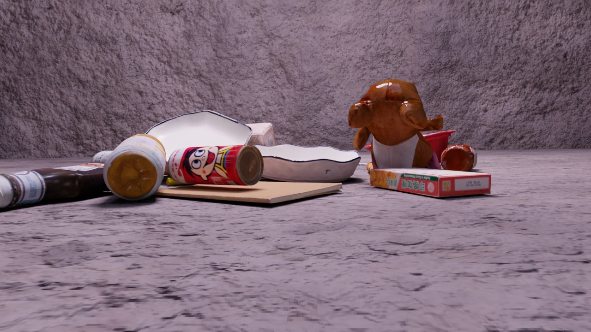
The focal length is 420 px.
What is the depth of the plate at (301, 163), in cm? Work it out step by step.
Endpoints: (262, 155), (360, 160)
Real size ≈ 17.5 cm
Size in the image = √((360 - 262)² + (160 - 155)²) = 98 px
Distance from the camera = focal length × real size / size in the image = 420 × 17.5 / 98 = 75.0 cm
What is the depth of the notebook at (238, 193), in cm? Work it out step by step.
Endpoints: (156, 192), (336, 192)
Real size ≈ 23.6 cm
Size in the image = 336 - 156 = 180 px
Distance from the camera = focal length × real size / size in the image = 420 × 23.6 / 180 = 55.1 cm
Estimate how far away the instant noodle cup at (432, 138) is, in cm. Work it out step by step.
Endpoints: (364, 147), (455, 130)
Real size ≈ 19.8 cm
Size in the image = √((455 - 364)² + (147 - 130)²) = 93 px
Distance from the camera = focal length × real size / size in the image = 420 × 19.8 / 93 = 89.4 cm
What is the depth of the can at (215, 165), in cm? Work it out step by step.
Endpoints: (168, 165), (263, 165)
Real size ≈ 13.0 cm
Size in the image = 263 - 168 = 95 px
Distance from the camera = focal length × real size / size in the image = 420 × 13.0 / 95 = 57.5 cm
